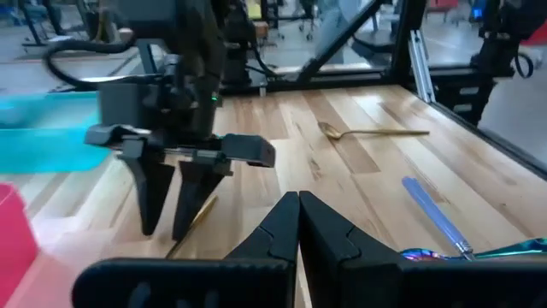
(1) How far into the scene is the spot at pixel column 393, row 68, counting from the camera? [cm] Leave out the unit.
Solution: 59.6
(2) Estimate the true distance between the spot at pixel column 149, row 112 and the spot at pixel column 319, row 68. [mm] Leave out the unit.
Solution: 442
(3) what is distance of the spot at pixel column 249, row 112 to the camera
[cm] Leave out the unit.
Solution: 50.9
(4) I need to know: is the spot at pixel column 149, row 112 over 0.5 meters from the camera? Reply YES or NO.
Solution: NO
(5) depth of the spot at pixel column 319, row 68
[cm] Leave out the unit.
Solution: 57.8
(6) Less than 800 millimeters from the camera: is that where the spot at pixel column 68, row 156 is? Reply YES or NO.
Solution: YES
